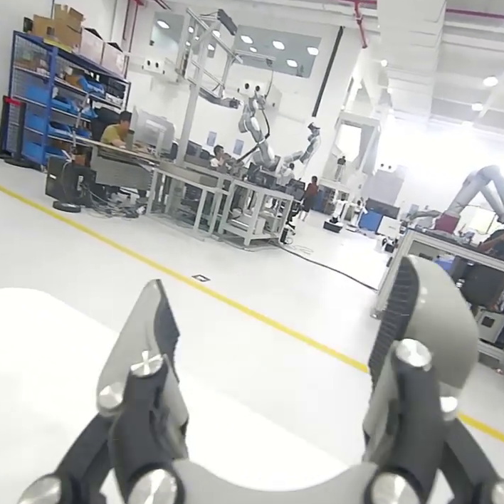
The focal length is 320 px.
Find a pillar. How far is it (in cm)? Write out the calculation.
Pixel: (410, 8)
Endpoints: (377, 12), (444, 21)
Apparent span = sqrt((444 - 377)^2 + (21 - 12)^2) = 68 px
Physical span ≈ 85.6 cm
Depth = focal length * physical span / apparent span = 320 * 85.6 / 68 = 402.8 cm
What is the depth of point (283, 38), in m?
5.802
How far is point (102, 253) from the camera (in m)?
2.548
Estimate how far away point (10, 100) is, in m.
4.022
